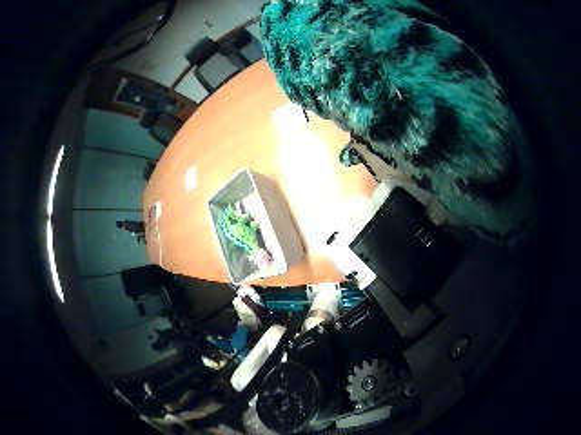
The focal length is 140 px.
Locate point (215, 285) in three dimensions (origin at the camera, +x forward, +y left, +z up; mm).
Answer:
(1991, 1261, -1245)

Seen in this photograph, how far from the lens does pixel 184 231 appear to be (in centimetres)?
87.1

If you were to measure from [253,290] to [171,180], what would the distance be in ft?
4.400

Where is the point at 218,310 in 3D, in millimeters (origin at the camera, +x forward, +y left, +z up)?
(1078, 697, -979)

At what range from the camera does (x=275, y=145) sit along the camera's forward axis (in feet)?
1.826

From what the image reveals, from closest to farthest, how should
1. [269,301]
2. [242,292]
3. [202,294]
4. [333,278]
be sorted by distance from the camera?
[333,278] < [269,301] < [242,292] < [202,294]

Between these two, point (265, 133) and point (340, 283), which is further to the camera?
point (265, 133)

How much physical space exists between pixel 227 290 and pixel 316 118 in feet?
7.872

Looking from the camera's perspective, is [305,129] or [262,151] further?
[262,151]

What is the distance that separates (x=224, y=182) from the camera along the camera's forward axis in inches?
26.84

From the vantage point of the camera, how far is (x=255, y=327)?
1075mm

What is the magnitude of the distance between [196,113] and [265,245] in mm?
1356

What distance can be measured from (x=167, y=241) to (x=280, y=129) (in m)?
1.414

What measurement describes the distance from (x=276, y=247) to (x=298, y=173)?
307 millimetres

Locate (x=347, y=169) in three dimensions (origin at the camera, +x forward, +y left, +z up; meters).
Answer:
(0.438, -0.205, 0.153)

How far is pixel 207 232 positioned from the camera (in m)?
0.735

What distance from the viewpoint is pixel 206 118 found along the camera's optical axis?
2.694 feet

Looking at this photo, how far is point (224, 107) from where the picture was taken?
0.725m

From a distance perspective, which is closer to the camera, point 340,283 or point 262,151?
point 340,283

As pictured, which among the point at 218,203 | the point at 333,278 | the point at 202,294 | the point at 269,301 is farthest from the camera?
the point at 202,294

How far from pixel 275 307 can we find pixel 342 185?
0.636 meters

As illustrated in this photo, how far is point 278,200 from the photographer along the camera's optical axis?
0.492 metres

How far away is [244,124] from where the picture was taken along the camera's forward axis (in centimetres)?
63.7
